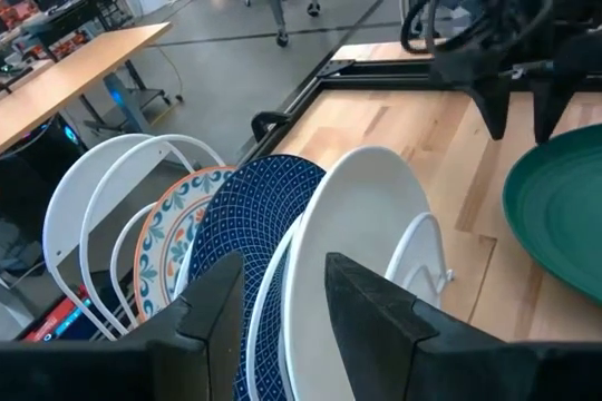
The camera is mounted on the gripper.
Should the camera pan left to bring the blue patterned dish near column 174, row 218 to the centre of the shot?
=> yes
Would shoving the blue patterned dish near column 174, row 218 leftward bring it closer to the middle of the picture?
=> no
